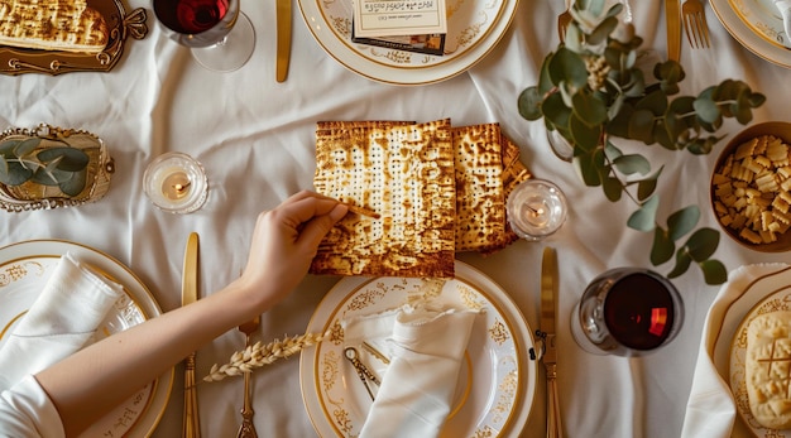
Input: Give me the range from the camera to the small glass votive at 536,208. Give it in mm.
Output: 927 mm.
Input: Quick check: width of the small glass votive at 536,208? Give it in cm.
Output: 6.6 cm.
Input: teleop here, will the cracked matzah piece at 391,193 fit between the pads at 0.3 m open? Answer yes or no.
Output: Yes.
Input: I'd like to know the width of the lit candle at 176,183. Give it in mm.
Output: 71 mm.
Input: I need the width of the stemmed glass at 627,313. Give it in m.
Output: 0.087 m.
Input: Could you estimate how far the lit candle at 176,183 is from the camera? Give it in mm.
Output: 946 mm.
